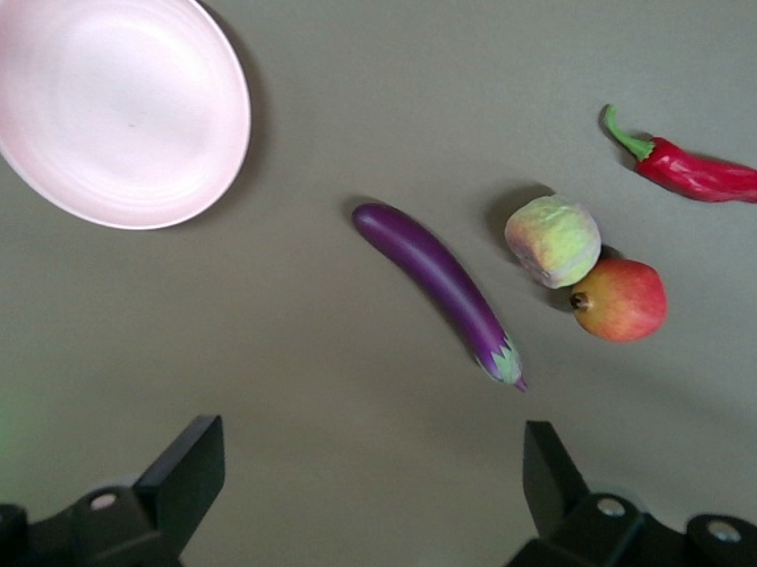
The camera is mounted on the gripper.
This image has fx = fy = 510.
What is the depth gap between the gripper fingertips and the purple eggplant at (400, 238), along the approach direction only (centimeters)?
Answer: 25.9 centimeters
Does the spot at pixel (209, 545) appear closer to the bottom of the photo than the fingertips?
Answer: Yes
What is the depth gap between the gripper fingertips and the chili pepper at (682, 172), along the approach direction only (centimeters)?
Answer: 26.5 centimeters
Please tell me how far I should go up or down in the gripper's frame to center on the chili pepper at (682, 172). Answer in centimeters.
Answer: Up 10.9 centimeters
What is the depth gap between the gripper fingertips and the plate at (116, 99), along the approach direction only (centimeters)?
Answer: 24.4 centimeters
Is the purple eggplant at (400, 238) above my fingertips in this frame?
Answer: Yes
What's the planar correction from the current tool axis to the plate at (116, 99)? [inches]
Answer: Left 8.5 inches / up 6.4 inches
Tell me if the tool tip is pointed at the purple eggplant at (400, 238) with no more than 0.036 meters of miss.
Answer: No
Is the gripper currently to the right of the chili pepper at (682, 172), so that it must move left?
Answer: No
